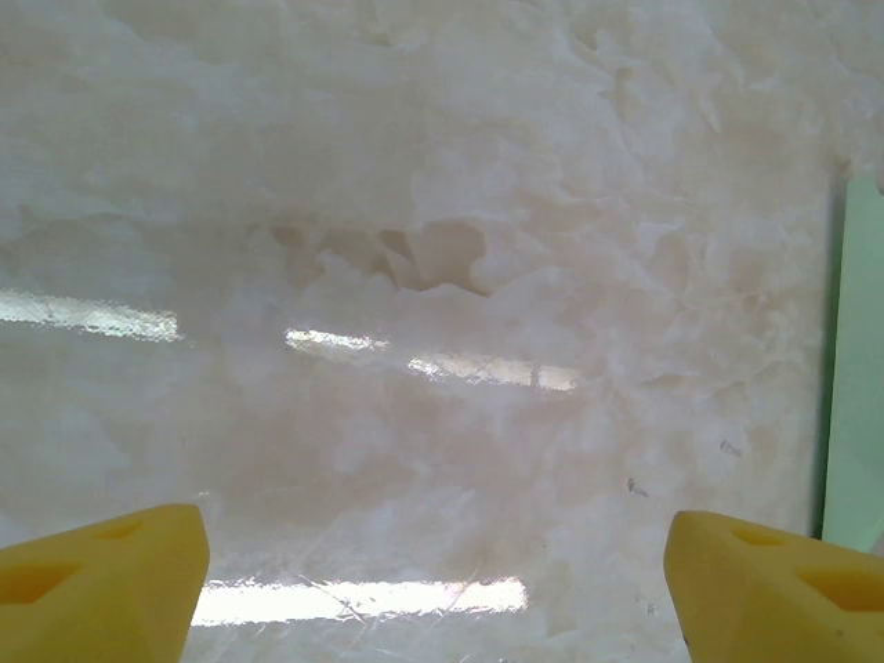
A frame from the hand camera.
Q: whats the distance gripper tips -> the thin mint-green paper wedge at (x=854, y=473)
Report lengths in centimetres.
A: approx 28.1 centimetres
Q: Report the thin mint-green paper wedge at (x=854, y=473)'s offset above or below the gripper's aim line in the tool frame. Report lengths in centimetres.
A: down 11.0 centimetres
